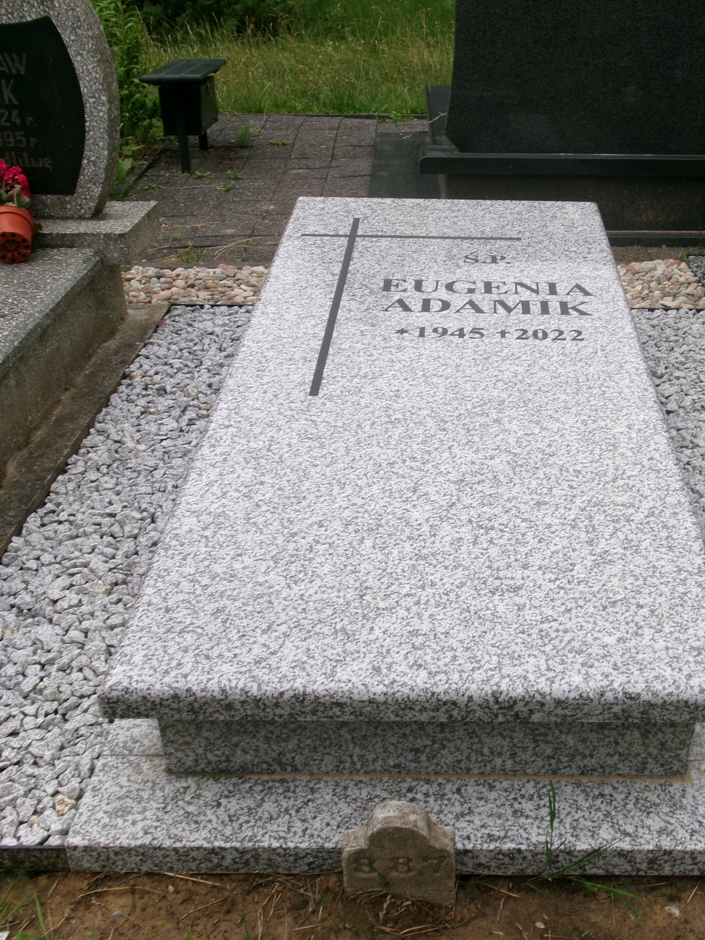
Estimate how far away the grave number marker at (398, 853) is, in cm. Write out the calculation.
Edge pixels: (341, 851), (455, 851)
True size across the line of sight ≈ 14.9 cm
Size in pixels = 455 − 341 = 114 px
Focal length ≈ 1010 px
Distance = focal length × true size ÷ size in pixels = 1010 × 14.9 ÷ 114 = 132.0 cm
